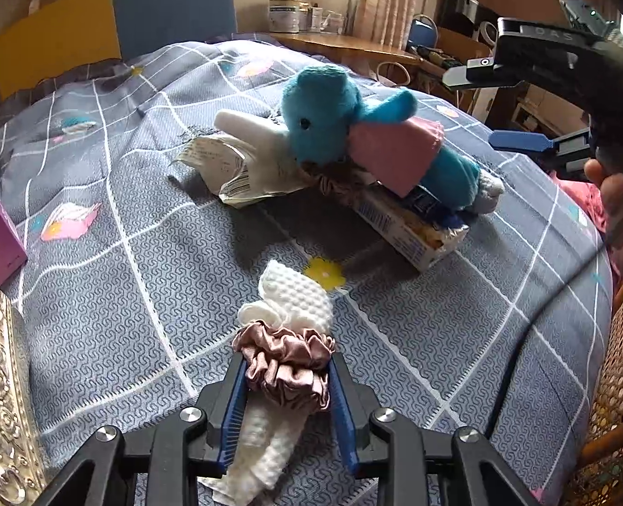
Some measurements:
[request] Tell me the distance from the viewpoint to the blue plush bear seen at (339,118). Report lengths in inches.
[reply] About 6.9 inches.
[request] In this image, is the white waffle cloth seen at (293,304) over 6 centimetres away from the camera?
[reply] Yes.
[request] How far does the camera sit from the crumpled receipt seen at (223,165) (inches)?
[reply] About 7.9 inches.
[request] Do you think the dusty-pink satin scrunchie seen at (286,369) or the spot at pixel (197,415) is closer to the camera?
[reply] The spot at pixel (197,415).
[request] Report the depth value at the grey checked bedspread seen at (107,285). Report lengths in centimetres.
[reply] About 14.7 centimetres.
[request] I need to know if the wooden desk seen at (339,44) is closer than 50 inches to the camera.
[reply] Yes.
